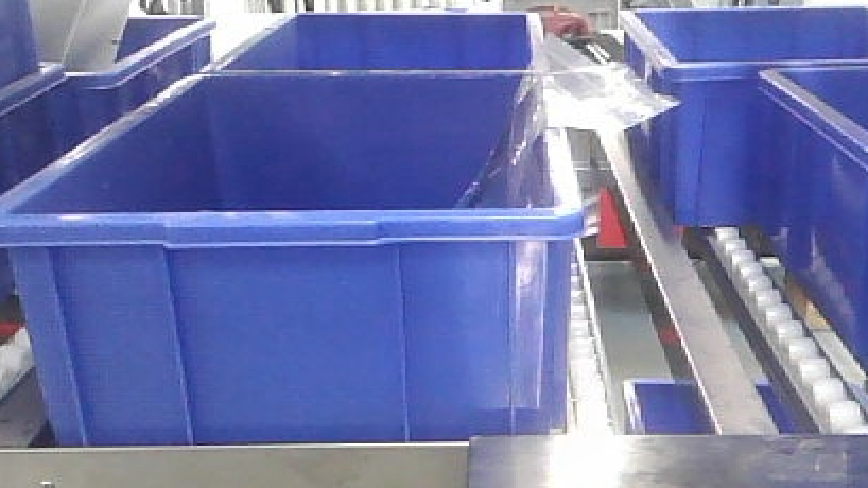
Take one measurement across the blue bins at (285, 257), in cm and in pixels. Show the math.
Physical size ≈ 31.9 cm
Endpoints: (14, 261), (570, 254)
Size in pixels = sqrt((570 - 14)^2 + (261 - 254)^2) = 556 px
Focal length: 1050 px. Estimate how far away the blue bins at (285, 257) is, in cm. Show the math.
Distance from the camera = focal length * physical size / size in pixels = 1050 * 31.9 / 556 = 60.2 cm
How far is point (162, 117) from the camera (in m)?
0.896
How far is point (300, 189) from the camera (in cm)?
103.0
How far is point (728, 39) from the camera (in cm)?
136.3
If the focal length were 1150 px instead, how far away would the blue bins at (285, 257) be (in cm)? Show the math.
Distance from the camera = focal length * physical size / size in pixels = 1150 * 31.9 / 556 = 66.0 cm
